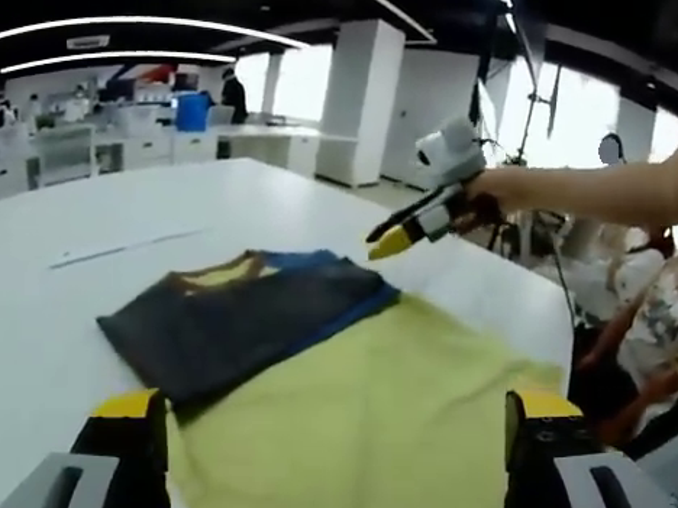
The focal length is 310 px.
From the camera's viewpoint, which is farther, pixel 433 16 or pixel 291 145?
pixel 433 16

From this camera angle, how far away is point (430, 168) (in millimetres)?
355

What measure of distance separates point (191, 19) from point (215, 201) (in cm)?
533.9

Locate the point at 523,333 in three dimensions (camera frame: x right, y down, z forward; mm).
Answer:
(251, 105, 352)

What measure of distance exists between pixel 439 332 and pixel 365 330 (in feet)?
0.294

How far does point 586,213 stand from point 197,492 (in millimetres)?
459

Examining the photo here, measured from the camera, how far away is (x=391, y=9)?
308.8 cm

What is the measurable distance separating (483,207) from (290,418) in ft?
0.988

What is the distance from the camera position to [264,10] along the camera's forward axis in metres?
3.703

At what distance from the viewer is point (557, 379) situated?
0.886ft

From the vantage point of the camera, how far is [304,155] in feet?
10.233

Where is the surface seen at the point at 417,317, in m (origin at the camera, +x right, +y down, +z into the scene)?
(0.095, 0.076, 0.356)

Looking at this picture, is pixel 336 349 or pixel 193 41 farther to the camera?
pixel 193 41

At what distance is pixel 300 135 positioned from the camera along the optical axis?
2.955 m

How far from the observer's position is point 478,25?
10.127 feet

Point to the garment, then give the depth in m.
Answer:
(291, 374), 0.247 m

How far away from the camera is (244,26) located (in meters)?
4.271

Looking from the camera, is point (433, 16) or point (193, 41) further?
point (193, 41)
